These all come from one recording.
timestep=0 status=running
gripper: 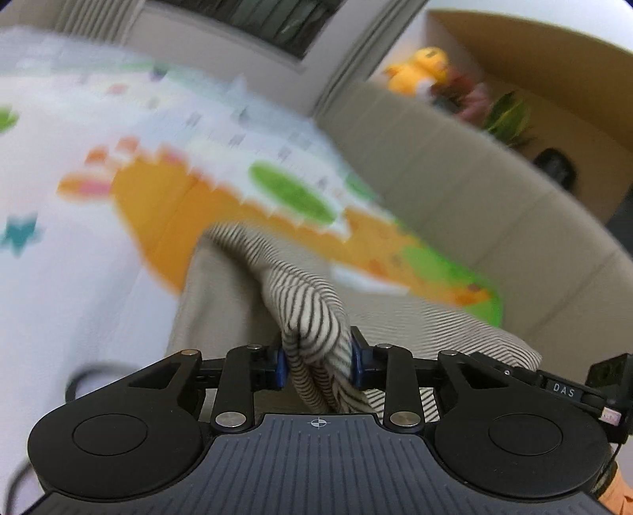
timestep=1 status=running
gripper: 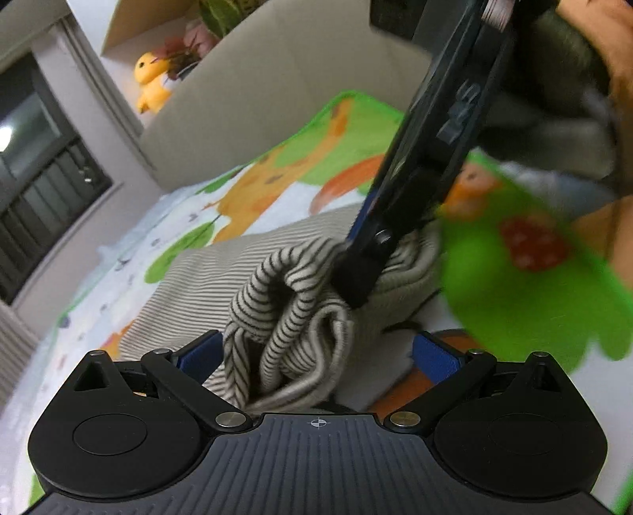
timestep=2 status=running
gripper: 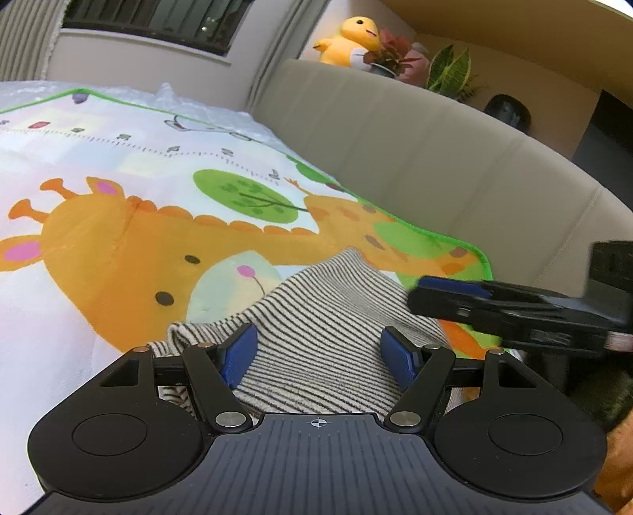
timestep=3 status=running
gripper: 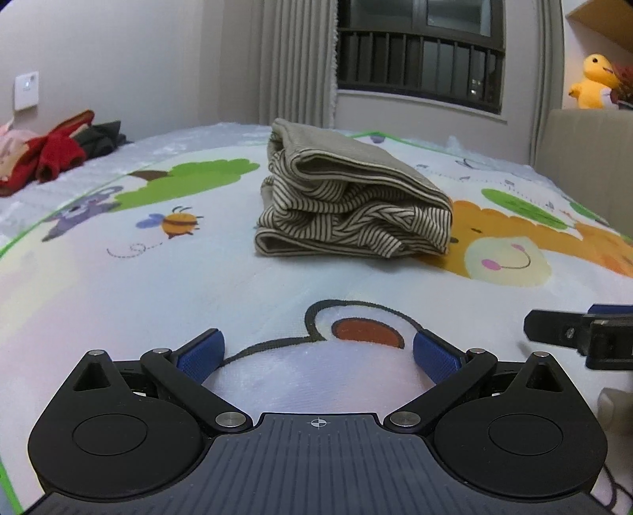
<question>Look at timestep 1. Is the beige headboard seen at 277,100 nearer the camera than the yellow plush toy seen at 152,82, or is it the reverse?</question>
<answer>The beige headboard</answer>
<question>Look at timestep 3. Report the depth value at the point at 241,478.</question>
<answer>1.6 inches</answer>
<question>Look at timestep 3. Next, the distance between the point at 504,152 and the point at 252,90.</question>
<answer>78.8 inches</answer>
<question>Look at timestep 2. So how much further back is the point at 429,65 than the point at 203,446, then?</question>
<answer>34.2 inches</answer>
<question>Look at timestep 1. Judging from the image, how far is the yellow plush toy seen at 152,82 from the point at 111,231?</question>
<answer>48.4 inches</answer>
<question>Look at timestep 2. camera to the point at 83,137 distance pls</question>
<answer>13.3 inches</answer>
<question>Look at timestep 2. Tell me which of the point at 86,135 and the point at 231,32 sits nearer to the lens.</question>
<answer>The point at 86,135</answer>
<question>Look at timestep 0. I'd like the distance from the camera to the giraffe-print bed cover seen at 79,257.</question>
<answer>6.5 inches</answer>
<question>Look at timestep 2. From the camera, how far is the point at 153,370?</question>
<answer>3.0 inches</answer>
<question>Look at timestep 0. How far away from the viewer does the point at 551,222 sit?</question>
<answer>16.9 inches</answer>
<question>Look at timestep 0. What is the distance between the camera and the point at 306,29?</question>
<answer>66.0 inches</answer>
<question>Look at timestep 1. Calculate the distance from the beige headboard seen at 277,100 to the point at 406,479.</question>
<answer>26.2 inches</answer>
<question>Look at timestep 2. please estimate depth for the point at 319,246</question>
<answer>14.7 inches</answer>
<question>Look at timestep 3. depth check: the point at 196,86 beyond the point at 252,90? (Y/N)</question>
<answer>N</answer>
